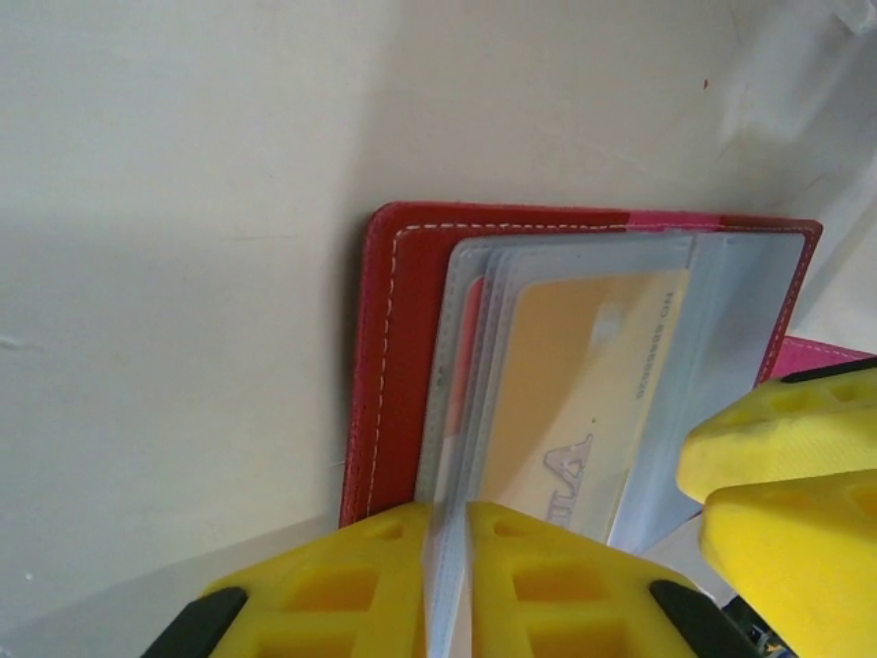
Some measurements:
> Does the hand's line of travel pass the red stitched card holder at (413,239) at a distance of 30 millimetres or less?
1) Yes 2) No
2)
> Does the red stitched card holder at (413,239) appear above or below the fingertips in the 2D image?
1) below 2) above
2)
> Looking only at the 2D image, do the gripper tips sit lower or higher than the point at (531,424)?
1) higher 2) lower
2)
